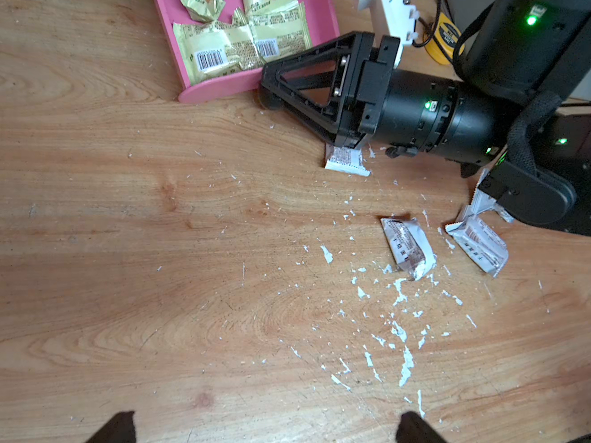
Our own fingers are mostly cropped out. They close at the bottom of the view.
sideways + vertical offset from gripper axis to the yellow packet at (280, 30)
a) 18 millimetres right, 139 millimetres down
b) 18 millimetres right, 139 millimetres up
b
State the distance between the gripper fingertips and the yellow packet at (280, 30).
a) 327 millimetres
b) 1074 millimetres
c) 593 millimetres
a
